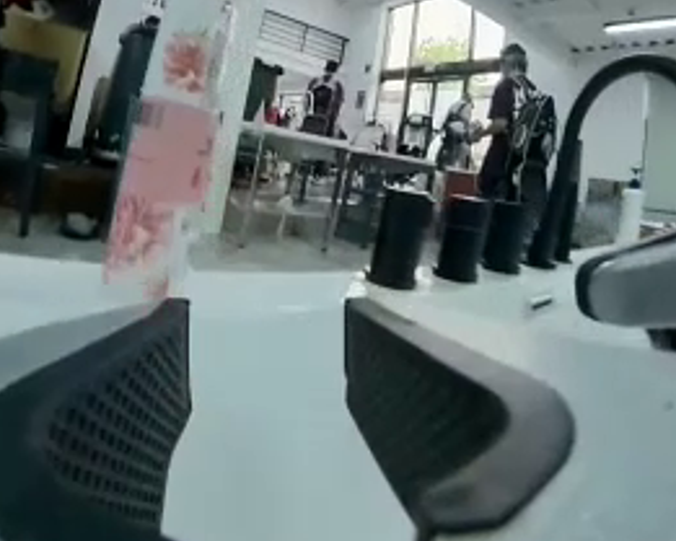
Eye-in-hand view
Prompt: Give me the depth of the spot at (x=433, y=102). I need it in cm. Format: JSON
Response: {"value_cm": 448.3}

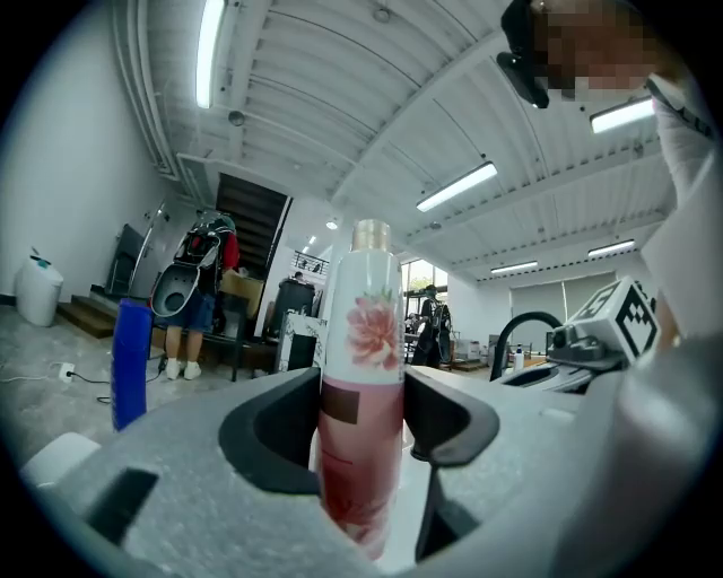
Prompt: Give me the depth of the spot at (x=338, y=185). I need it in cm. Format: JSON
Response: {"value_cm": 253.7}

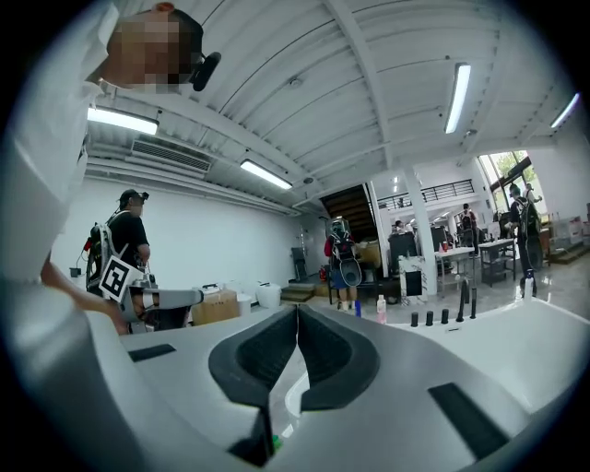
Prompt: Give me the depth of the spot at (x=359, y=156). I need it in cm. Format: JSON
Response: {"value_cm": 249.1}

